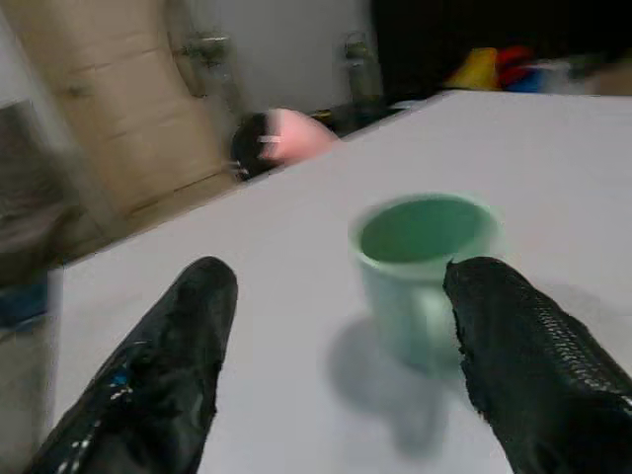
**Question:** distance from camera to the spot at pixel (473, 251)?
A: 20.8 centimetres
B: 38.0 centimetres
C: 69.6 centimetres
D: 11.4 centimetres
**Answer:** A

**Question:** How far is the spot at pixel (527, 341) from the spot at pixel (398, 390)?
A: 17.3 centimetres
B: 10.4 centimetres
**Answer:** A

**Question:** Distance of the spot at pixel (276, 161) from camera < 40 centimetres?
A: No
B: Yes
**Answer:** A

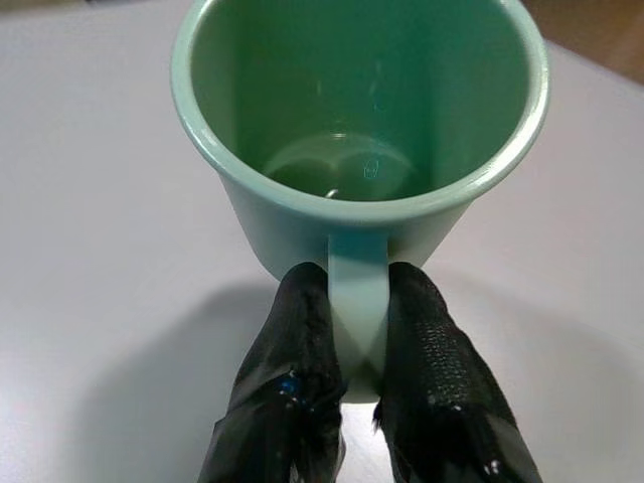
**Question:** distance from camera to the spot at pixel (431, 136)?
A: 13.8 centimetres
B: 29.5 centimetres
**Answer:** A

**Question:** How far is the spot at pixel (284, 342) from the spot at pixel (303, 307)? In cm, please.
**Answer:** 0.8 centimetres

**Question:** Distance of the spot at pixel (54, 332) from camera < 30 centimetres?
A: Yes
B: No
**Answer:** A

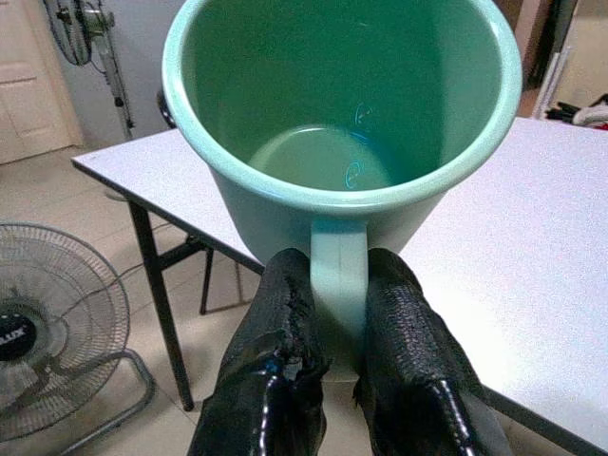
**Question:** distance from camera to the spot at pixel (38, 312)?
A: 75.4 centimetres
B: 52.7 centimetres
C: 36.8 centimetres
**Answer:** A

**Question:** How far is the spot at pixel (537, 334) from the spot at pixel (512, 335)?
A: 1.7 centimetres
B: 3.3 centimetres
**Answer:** A

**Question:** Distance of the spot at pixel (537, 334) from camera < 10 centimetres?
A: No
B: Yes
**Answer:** A

